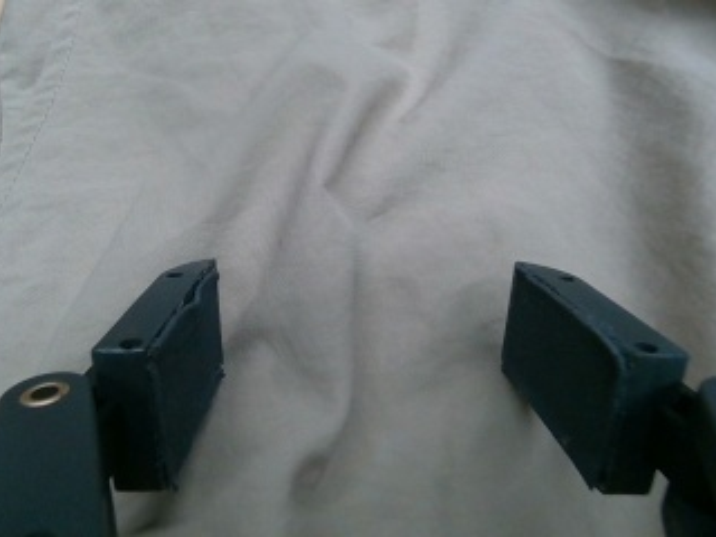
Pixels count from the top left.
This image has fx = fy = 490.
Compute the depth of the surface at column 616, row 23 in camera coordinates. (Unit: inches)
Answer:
7
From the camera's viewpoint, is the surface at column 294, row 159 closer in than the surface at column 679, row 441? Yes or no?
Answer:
No
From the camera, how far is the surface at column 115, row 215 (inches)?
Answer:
4
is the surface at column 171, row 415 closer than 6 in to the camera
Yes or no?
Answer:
Yes
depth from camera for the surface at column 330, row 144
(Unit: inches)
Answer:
5
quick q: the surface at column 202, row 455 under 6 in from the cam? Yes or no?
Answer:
Yes
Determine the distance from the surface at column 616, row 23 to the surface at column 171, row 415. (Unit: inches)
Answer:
8
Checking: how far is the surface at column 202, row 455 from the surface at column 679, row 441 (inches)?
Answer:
3
